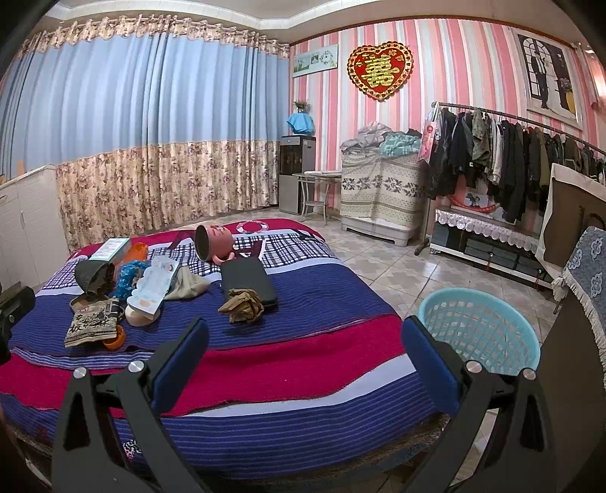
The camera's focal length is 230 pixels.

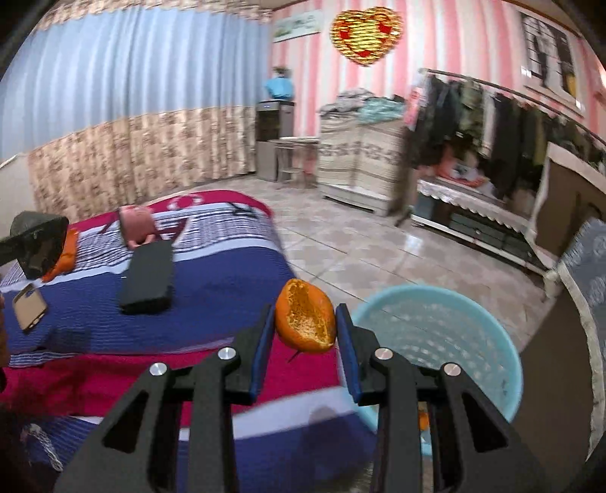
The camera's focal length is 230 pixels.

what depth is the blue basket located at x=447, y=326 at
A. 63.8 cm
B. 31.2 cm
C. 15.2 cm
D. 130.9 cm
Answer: B
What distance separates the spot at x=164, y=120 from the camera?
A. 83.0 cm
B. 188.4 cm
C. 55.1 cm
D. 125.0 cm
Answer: B
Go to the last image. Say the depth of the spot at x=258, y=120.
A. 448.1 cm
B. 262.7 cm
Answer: B
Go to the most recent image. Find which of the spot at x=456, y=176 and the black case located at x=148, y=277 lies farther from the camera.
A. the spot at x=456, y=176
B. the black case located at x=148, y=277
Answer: A
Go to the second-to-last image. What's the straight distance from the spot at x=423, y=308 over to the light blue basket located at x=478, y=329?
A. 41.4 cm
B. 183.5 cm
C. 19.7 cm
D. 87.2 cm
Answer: C
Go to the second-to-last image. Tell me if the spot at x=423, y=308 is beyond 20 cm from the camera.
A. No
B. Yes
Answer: B
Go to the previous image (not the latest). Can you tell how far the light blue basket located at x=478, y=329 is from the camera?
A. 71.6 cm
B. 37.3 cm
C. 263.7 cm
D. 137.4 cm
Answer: B
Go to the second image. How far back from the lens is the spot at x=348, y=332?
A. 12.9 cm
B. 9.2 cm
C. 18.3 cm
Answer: B
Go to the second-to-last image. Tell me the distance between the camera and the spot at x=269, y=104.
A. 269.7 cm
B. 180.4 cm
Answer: A
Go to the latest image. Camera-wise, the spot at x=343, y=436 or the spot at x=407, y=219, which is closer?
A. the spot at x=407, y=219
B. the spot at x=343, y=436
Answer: B
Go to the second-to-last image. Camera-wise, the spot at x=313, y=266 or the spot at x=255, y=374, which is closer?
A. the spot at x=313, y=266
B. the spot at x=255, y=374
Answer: B
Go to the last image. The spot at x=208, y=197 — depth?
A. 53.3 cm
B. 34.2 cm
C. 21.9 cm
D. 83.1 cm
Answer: A
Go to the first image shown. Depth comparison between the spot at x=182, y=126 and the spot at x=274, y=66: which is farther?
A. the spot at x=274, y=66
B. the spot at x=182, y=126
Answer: A
